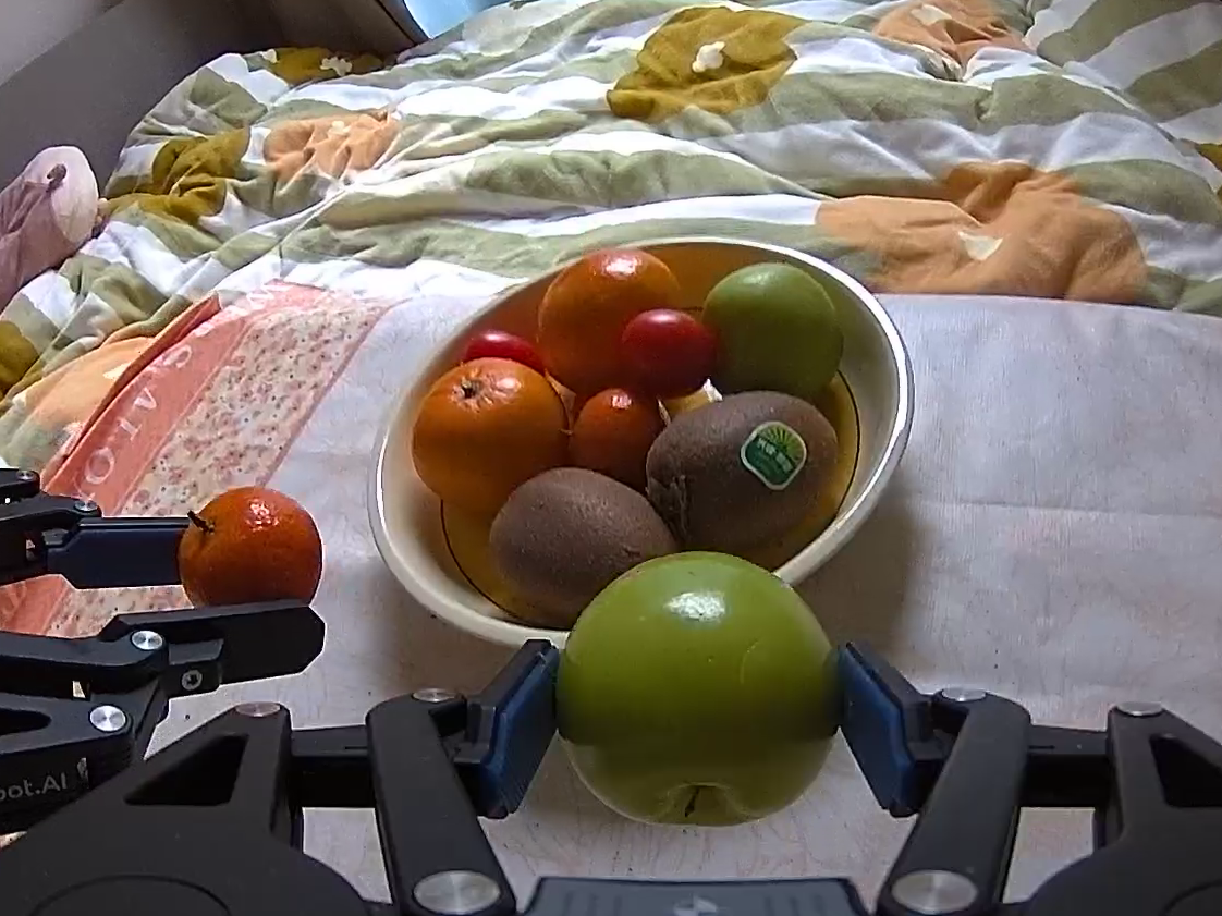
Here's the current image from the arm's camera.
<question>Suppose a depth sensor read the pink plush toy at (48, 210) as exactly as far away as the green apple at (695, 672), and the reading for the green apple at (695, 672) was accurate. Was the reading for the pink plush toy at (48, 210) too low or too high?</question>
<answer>Too low.</answer>
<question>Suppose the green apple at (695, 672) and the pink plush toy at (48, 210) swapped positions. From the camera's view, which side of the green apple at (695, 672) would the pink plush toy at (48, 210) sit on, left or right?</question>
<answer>Right.</answer>
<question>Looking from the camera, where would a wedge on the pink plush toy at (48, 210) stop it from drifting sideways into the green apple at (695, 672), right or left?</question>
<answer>Right.</answer>
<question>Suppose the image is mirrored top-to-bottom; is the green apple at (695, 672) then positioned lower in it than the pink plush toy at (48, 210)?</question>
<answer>No.</answer>
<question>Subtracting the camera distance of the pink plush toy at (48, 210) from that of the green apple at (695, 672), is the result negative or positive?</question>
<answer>Negative.</answer>
